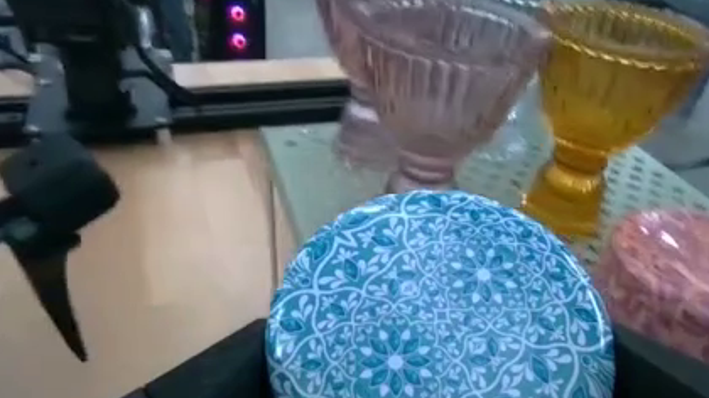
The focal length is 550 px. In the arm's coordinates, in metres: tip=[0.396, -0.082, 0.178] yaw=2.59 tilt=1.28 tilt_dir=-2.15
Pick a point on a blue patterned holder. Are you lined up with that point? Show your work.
Blue patterned holder: pixel (439, 348)
Going straight down, the gripper lands at: (441, 345)
Offset right in the image: about -0.003 m
Offset up in the image: about -0.014 m
Image right, in the arm's axes = (cos(yaw), sin(yaw)) = (cos(2.59), sin(2.59)) = (-0.852, 0.524)
Image up, in the arm's axes = (-sin(yaw), cos(yaw)) = (-0.524, -0.852)
Move = offset right * image right + offset up * image up = -0.003 * (-0.852, 0.524) + (-0.014) * (-0.524, -0.852) = (0.010, 0.010) m
New position = tip + move = (0.396, -0.082) + (0.010, 0.010) = (0.406, -0.072) m
Distance to move = sqrt(0.010^2 + 0.010^2) = 0.014 m
Lined up (within 0.02 m)? 0.014 < 0.02, so yes
